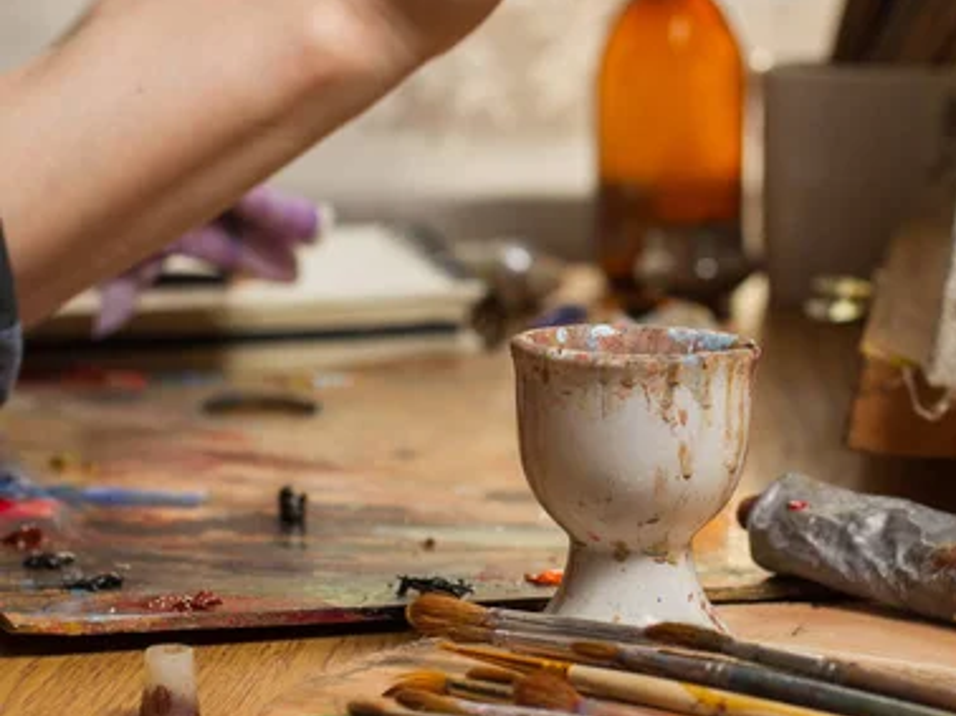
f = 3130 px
**Question:** Would you say the ceramic paint cup at 633,456 is wider than 6.7 centimetres?
A. Yes B. No
**Answer:** B. No

**Question:** What depth does the camera see the brown glass bottle at 668,130 at?
A. 207.2 centimetres B. 122.6 centimetres
**Answer:** B. 122.6 centimetres

**Question:** How long would a straight line from the ceramic paint cup at 633,456 to the brown glass bottle at 668,130 be?
A. 26.6 centimetres B. 105.6 centimetres C. 13.4 centimetres D. 53.1 centimetres
**Answer:** D. 53.1 centimetres

